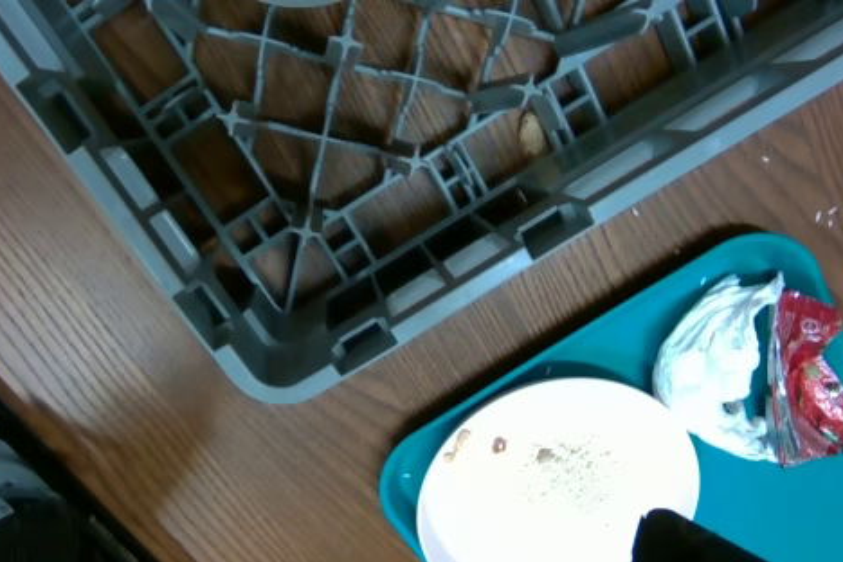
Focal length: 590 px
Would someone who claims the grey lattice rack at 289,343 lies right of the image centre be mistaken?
Yes.
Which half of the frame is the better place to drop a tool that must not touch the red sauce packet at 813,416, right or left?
Left.
